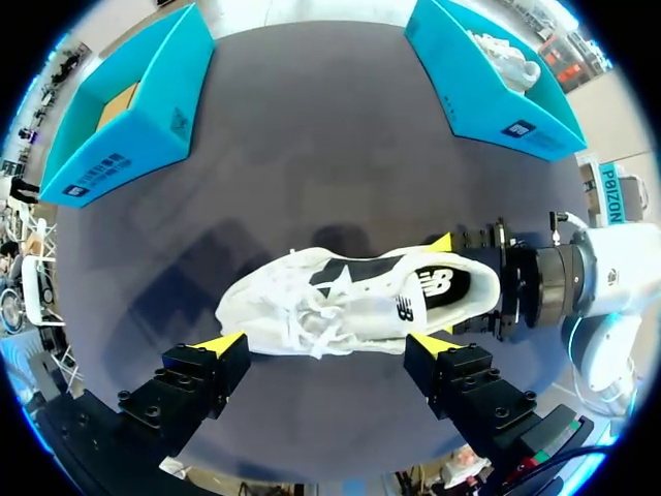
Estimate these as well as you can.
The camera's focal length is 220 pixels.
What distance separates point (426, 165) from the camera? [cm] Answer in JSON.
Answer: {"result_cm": 26.8}
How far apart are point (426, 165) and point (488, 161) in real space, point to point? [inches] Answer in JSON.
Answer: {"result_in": 5.4}
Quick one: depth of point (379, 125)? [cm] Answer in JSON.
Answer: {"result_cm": 26.5}
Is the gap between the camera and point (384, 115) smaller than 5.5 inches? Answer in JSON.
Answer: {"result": false}
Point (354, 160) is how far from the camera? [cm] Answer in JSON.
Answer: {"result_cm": 26.3}
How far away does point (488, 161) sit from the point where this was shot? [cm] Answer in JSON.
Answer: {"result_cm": 27.4}
